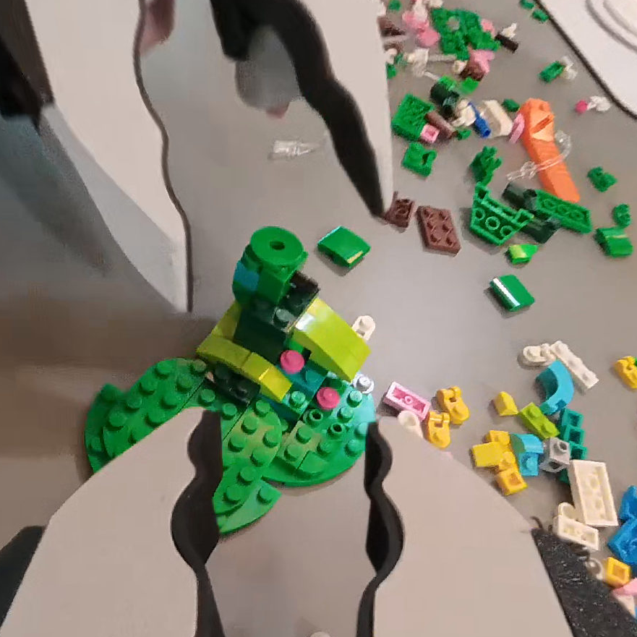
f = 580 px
Figure out whether the spot at (60,143) or the spot at (609,413) is nearer the camera.
Answer:
Of the spot at (609,413) and the spot at (60,143), the shallower in depth is the spot at (60,143).
The spot at (229,244) closer than the spot at (51,124)?
Answer:
no
Give me the depth of the spot at (0,536).
Answer:
The picture puts the spot at (0,536) at a depth of 0.14 m.
Give the depth of the spot at (154,473) relative to the camera.
Answer:
The camera depth at the spot at (154,473) is 0.10 m.
what's the real distance the spot at (0,536) to the spot at (60,143)
Answer:
The distance from the spot at (0,536) to the spot at (60,143) is 0.10 m.
What distance separates the spot at (454,361) from the camera?
Answer:
From the viewpoint of this photo, the spot at (454,361) is 0.24 m away.
